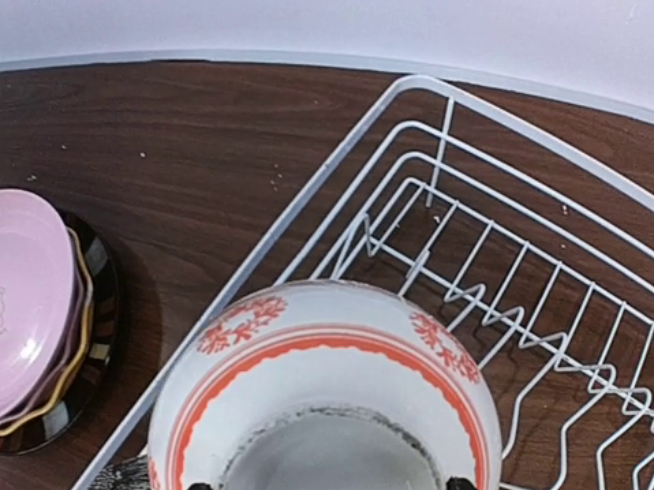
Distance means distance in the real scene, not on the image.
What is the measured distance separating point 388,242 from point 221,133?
19.1 centimetres

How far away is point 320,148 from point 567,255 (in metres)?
0.228

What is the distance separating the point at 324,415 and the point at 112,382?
0.977 feet

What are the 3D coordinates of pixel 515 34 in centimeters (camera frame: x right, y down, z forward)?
(18.1, -20.3, 39.1)

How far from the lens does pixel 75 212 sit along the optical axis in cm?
39.9

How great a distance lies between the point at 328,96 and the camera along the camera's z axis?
1.409 feet

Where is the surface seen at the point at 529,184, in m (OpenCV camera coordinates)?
(0.172, -0.052, 0.368)

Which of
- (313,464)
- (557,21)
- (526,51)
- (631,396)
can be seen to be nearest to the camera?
(313,464)

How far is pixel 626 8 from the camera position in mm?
323

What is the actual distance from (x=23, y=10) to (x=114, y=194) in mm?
337

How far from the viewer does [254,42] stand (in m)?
0.474

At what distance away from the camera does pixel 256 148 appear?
409mm

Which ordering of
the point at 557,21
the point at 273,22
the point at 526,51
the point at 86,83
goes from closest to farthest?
the point at 557,21, the point at 526,51, the point at 273,22, the point at 86,83

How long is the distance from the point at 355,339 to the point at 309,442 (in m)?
0.030

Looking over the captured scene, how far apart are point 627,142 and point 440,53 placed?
0.208 m

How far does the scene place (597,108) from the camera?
0.403 meters

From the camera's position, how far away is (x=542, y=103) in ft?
1.340

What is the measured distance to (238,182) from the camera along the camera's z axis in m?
0.394

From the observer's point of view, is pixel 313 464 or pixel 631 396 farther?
pixel 631 396

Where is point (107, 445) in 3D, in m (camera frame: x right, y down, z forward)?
(-0.106, 0.096, 0.192)

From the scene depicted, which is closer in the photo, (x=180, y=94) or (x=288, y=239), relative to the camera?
(x=288, y=239)

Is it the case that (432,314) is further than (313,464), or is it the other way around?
(432,314)

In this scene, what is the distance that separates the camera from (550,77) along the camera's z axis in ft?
1.370
